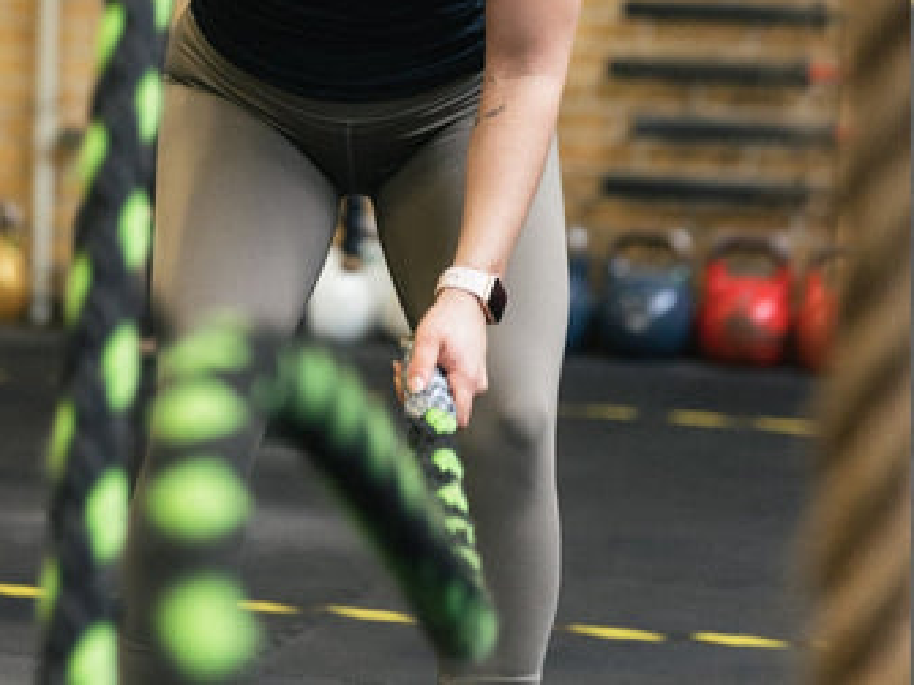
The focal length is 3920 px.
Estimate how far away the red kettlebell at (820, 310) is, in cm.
806.8
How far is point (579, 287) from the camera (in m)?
8.103
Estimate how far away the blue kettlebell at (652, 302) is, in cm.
805.0
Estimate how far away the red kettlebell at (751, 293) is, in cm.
805.0
